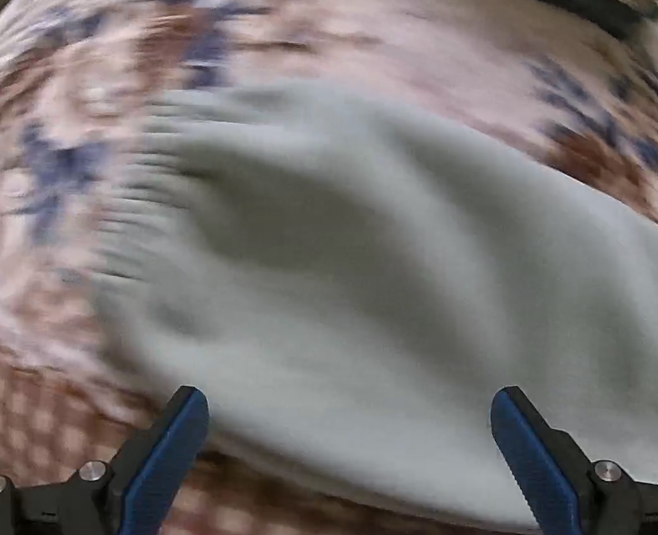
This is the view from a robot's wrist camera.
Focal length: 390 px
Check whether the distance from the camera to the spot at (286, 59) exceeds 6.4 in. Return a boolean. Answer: true
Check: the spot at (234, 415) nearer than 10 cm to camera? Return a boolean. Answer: false
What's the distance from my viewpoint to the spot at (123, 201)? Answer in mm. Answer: 206 mm
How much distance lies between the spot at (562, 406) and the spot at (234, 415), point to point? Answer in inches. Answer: 7.0 in
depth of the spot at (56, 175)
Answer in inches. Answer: 10.9 in
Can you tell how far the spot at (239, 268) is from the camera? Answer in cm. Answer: 20.2 cm
